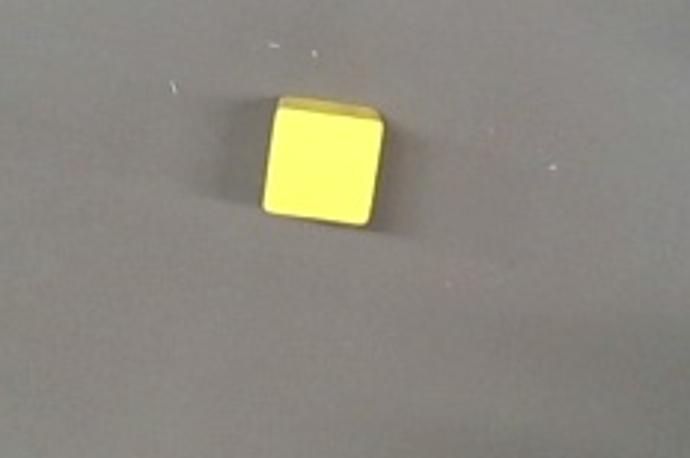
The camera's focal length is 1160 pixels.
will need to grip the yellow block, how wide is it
4.9 cm
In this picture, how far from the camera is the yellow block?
53.0 cm
